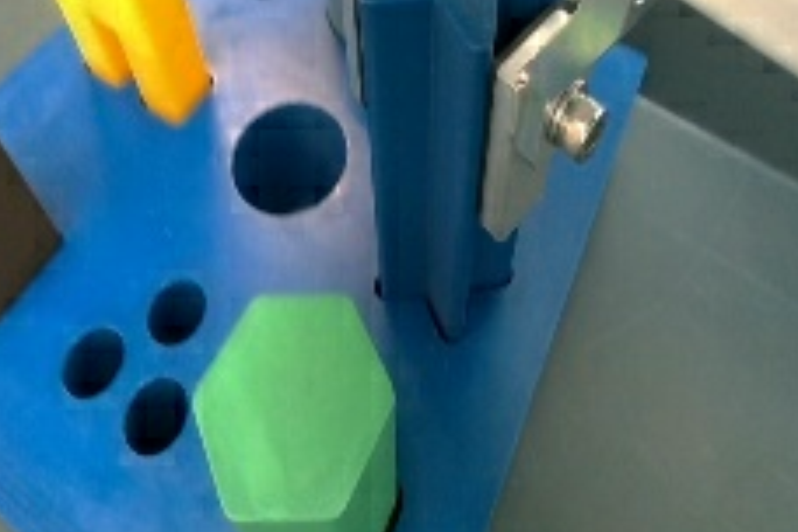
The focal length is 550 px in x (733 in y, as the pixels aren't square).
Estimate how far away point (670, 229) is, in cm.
25.4
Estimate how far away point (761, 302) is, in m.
0.24
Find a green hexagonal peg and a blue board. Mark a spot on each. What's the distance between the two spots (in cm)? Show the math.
Green hexagonal peg: at (295, 411), depth ≈ 11.0 cm
Blue board: at (141, 204), depth ≈ 19.5 cm
Offset across the image ≈ 8.3 cm
Depth offset = 19.5 − 11.0 = 8.5 cm
Total distance = √(offset across the image² + depth offset²) = √(8.3² + 8.5²) = 11.9 cm
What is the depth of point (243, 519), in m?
0.10
